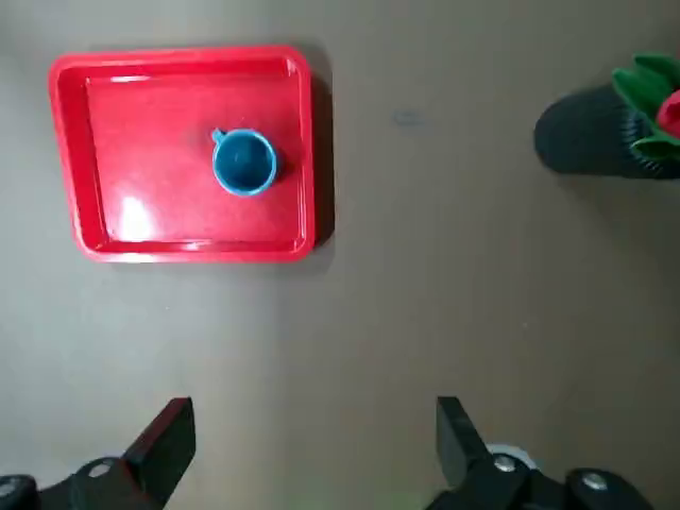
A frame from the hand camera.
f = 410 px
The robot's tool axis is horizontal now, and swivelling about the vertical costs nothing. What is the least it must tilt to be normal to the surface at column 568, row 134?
2°
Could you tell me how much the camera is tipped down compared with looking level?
77°
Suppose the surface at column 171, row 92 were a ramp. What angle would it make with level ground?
1°
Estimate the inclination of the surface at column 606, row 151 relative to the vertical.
3°
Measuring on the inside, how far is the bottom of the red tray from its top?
3 centimeters
